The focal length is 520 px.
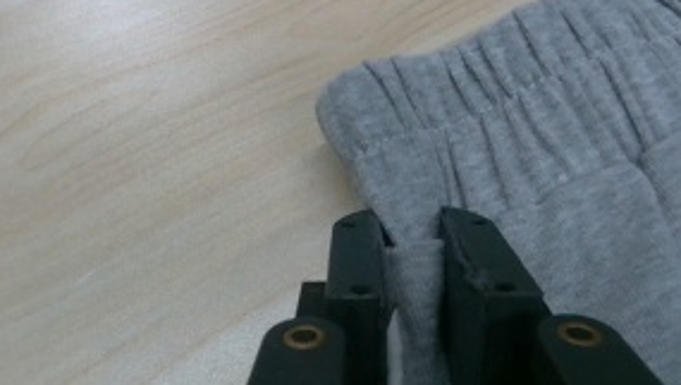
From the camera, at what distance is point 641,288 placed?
0.300ft

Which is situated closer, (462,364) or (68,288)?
(462,364)

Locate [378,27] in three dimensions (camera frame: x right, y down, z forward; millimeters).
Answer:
(11, -47, 151)

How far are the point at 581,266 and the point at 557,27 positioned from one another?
7.4 cm

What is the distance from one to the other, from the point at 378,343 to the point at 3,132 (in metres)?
0.120

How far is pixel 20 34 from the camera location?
0.509 feet

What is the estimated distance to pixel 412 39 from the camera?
5.87 inches

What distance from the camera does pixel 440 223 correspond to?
100mm

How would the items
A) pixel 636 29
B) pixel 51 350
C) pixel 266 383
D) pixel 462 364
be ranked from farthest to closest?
1. pixel 636 29
2. pixel 51 350
3. pixel 462 364
4. pixel 266 383

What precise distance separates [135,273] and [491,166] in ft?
0.277

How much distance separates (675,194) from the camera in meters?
0.103

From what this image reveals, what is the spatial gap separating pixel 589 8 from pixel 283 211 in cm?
9.9

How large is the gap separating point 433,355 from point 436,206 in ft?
0.100

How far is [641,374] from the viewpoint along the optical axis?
2.31 inches

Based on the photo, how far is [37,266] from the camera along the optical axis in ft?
0.405

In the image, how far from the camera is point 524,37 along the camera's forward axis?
13.8cm

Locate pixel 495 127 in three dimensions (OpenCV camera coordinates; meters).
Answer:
(0.036, -0.015, 0.119)

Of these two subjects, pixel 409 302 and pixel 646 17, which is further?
pixel 646 17

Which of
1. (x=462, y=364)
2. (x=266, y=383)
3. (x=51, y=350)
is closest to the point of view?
(x=266, y=383)

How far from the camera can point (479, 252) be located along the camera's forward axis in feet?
0.273

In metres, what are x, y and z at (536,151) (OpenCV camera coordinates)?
(0.043, -0.009, 0.113)

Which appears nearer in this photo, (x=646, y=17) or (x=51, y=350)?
(x=51, y=350)
